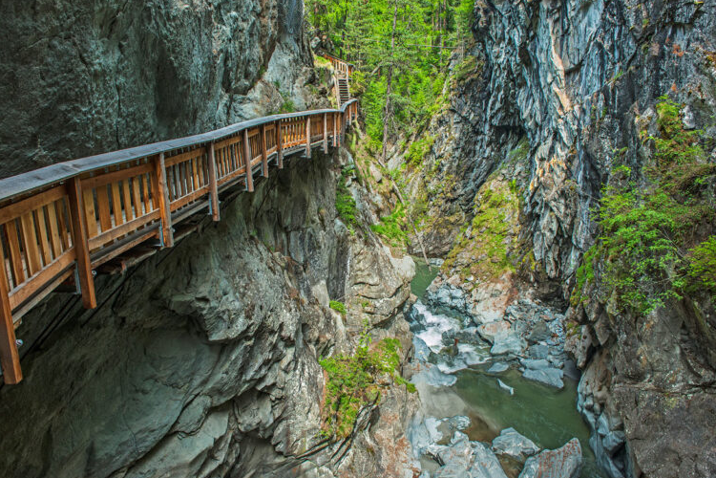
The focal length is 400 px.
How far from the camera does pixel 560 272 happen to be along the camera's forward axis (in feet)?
69.5

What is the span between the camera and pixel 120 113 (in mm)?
6000

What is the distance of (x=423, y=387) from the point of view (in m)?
15.7

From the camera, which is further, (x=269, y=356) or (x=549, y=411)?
(x=549, y=411)

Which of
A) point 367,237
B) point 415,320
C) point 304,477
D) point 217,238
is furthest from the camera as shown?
point 415,320

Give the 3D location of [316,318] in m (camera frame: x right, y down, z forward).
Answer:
(-1.32, 2.54, 12.82)

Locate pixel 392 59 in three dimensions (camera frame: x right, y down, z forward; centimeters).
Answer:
(227, -1165, 2630)

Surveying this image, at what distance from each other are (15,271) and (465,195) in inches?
1215

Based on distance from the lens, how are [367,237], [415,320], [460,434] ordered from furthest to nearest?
[415,320], [367,237], [460,434]

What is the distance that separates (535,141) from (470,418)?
1749cm

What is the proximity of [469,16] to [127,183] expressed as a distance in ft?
121

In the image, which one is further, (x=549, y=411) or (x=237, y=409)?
(x=549, y=411)

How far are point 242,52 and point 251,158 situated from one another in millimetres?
4339

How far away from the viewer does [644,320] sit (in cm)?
1130

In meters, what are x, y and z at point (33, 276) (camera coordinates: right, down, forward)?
(-2.67, 0.31, 3.31)

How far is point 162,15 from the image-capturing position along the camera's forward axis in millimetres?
6693

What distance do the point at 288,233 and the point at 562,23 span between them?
1641 cm

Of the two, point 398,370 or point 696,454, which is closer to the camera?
point 696,454

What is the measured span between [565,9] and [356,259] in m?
15.0

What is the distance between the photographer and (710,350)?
9.50 m

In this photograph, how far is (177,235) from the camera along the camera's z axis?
19.3ft

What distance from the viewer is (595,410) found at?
1357 cm

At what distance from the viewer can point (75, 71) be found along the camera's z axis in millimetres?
5024
